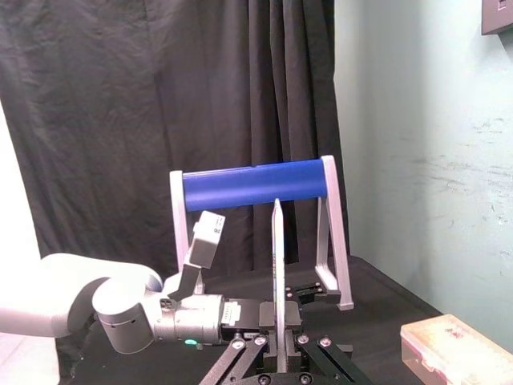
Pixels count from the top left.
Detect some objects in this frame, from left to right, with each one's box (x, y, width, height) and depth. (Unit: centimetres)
- black curtain: [0, 0, 347, 278], 124.1 cm
- blue and white stand: [170, 156, 183, 154], 56.4 cm
- clear plastic box: [401, 314, 112, 71], 38.3 cm

